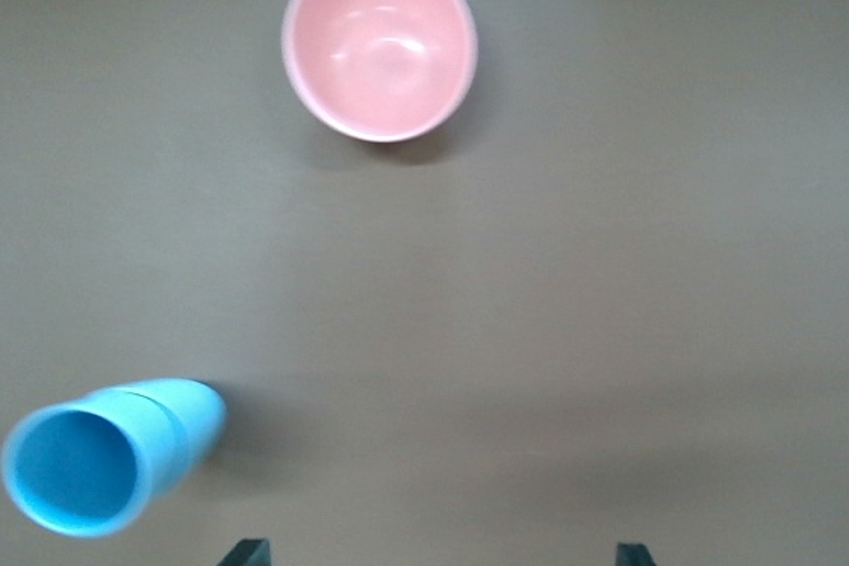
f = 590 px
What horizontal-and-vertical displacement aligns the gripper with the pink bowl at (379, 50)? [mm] left by 74; up by 260
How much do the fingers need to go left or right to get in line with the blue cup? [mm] left by 254
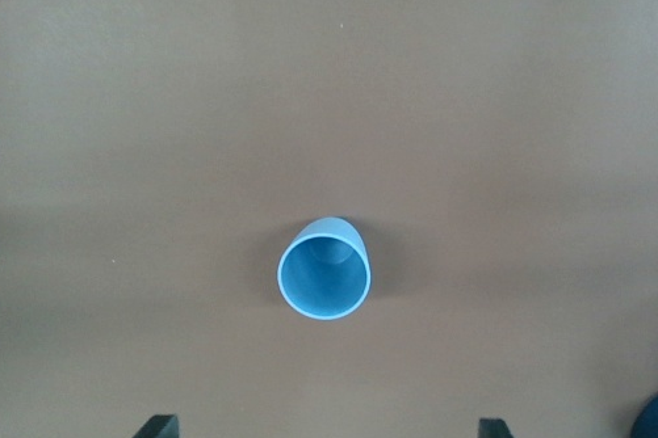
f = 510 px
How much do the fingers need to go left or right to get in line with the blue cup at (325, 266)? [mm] left by 29
